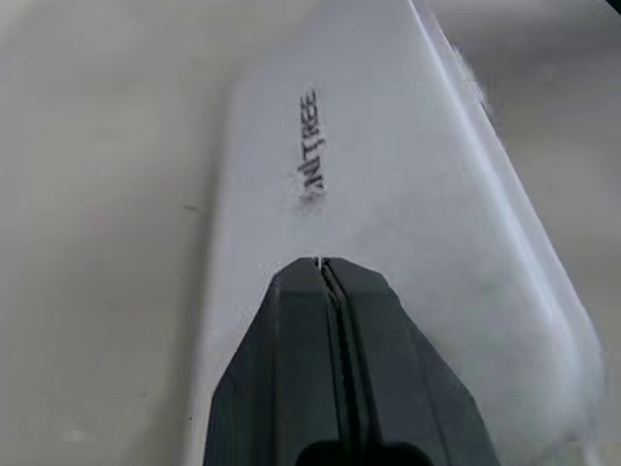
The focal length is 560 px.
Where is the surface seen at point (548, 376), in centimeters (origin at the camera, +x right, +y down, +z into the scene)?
(3.6, 2.2, 8.4)

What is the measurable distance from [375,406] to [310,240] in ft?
0.234

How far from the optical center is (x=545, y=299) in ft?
0.294

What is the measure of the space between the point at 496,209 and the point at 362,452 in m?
0.058

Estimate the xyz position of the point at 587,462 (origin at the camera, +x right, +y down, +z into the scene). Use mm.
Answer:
(58, 48, 116)

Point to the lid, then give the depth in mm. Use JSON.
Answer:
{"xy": [396, 169], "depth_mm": 124}

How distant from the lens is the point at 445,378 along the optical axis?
69 millimetres

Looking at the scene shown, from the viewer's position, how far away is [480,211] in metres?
0.104

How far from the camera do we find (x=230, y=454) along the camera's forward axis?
0.059m

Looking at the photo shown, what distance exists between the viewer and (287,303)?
2.94 inches

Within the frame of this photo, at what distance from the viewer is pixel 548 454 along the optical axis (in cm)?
8.3

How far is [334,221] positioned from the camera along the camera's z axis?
0.129m

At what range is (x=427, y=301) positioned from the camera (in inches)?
3.95

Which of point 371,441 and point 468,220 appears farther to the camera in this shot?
point 468,220

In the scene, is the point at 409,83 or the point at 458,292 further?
the point at 409,83

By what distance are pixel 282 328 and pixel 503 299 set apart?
4.2cm

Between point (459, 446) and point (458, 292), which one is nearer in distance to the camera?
point (459, 446)

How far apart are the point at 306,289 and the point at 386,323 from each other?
0.040 feet
